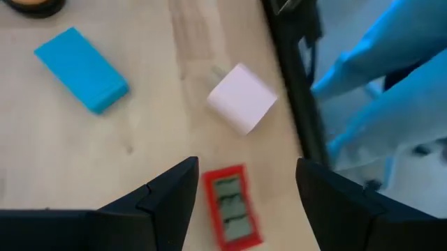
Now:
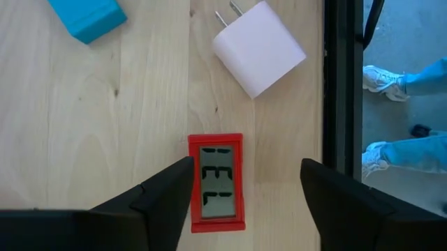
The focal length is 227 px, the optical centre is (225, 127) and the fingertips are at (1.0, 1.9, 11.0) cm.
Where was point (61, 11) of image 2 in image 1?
[79, 91]
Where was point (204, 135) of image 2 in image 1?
[213, 171]
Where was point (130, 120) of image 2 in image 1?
[145, 169]
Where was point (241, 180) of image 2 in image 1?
[250, 201]
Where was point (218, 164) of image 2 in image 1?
[229, 192]
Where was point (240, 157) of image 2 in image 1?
[245, 183]
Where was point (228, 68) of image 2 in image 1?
[223, 114]
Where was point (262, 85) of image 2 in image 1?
[251, 123]
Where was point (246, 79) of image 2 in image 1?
[238, 120]
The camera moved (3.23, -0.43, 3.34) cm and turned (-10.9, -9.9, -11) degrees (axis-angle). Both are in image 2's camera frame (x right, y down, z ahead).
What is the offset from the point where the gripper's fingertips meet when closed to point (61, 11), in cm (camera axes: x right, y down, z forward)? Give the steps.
Same point in image 1: (79, 91)
Lens distortion: small
With the camera's turn undone = (79, 91) rotated by (10.9, 9.9, 11) degrees = (136, 27)
Shift in x = 136 - 61 = 75 px
Pixels from centre = 136 - 225 = -89 px
Depth = (focal length * move right - pixels from centre * move ahead) / shift = (227 * 3.23 - (-89) * 3.34) / 75 = (733.21 - (-297.26)) / 75 = 1030.47 / 75 = 13.7 cm
Right of the camera ~ -10.1 cm
Down from the camera ~ -7.1 cm
From the fingertips = (right, down, depth) - fingertips = (-10.1, -7.1, 13.7) - (1.0, 1.9, 11.0) = (-11.1, -9.0, 2.7) cm
Between the fingers? no
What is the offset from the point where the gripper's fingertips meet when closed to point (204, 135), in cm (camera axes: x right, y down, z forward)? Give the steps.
Same point in image 1: (213, 171)
Lens distortion: small
With the camera's turn undone = (213, 171) rotated by (10.9, 9.9, 11) degrees = (248, 128)
Shift in x = 248 - 204 = 44 px
Pixels from centre = 248 - 225 = 23 px
Depth = (focal length * move right - pixels from centre * move ahead) / shift = (227 * 3.23 - 23 * 3.34) / 44 = (733.21 - 76.82) / 44 = 656.39 / 44 = 14.9 cm
Right of the camera = (x - centre x) * depth / focal length = (204 - 225) * 14.9 / 227 = -1.4 cm
Down from the camera = (y - centre y) * depth / focal length = (135 - 127) * 14.9 / 227 = 0.5 cm
From the fingertips = (right, down, depth) - fingertips = (-1.4, 0.5, 14.9) - (1.0, 1.9, 11.0) = (-2.4, -1.4, 3.9) cm
Between the fingers? no
